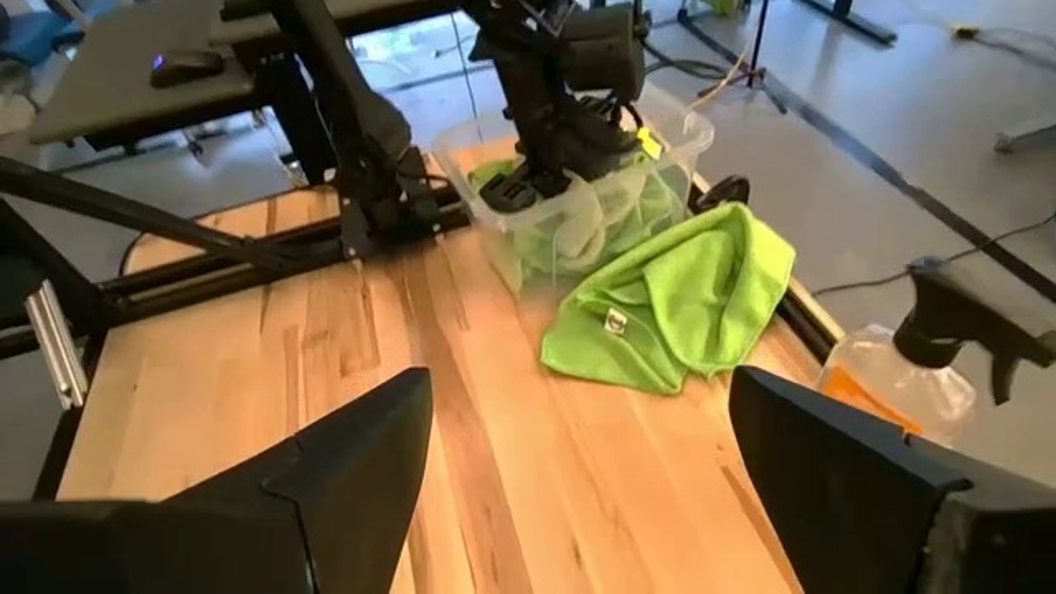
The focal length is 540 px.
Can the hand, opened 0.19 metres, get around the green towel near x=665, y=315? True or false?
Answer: true
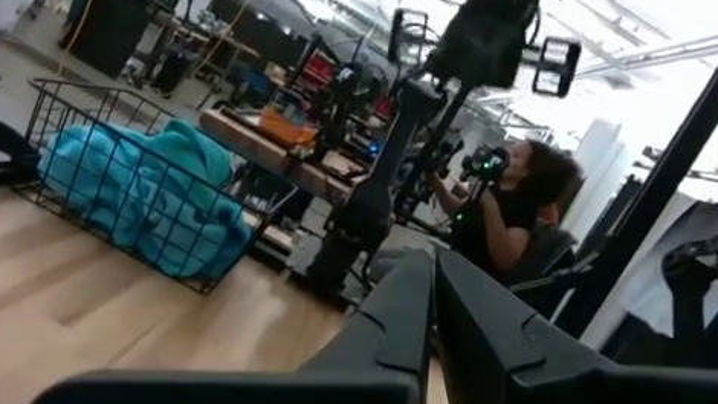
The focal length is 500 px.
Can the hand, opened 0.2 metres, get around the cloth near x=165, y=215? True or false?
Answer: true
